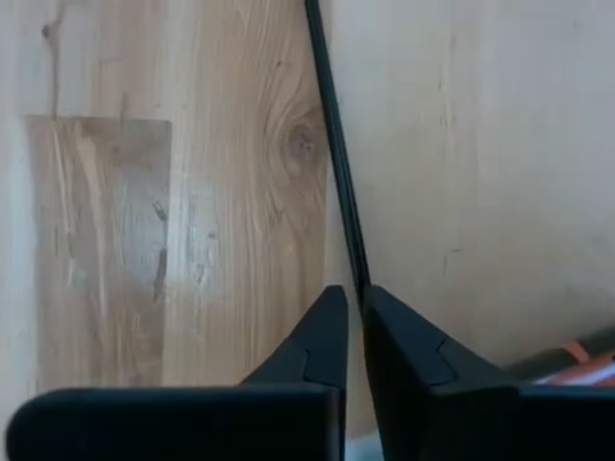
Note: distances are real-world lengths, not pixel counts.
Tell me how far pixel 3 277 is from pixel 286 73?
0.314 ft

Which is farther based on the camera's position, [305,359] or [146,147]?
[146,147]

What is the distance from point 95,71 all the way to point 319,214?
74 millimetres

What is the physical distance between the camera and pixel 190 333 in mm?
114

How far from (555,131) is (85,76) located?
0.14m

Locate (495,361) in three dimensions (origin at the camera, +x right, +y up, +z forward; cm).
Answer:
(5.3, -3.7, 11.6)

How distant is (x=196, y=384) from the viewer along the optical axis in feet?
0.37

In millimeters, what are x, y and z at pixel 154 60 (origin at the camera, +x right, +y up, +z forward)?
(-43, 47, 117)

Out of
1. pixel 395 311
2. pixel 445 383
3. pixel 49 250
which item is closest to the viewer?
pixel 445 383

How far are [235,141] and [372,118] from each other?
39 millimetres

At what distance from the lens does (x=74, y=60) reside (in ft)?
0.38

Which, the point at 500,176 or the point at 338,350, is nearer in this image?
the point at 338,350

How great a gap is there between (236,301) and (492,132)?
87 millimetres

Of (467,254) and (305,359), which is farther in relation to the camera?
(467,254)

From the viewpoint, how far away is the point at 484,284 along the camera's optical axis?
11.7 cm

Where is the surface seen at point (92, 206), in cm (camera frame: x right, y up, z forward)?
(-5.9, 0.6, 11.5)

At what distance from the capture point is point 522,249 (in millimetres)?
117

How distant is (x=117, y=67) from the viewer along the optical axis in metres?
0.12

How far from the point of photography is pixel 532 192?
11.8 centimetres

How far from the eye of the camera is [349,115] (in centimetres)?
11.8

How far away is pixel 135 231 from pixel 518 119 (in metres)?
0.11

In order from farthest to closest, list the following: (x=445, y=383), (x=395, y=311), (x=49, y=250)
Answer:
(x=49, y=250) > (x=395, y=311) > (x=445, y=383)

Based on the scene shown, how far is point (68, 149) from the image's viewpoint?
0.378 feet
